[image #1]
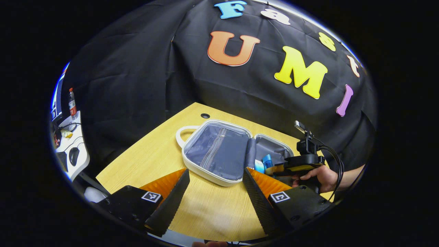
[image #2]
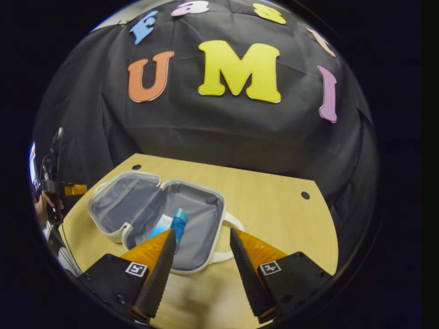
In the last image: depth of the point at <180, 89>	627 millimeters
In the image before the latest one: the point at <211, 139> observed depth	383 millimeters
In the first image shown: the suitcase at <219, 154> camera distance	329 millimeters
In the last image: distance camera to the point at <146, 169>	711 millimeters
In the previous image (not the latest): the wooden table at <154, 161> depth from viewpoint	283 millimeters
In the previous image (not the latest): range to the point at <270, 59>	474 millimeters
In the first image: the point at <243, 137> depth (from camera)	441 millimeters
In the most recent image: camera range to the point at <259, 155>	749 millimeters
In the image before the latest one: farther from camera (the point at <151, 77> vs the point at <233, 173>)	The point at <151, 77>
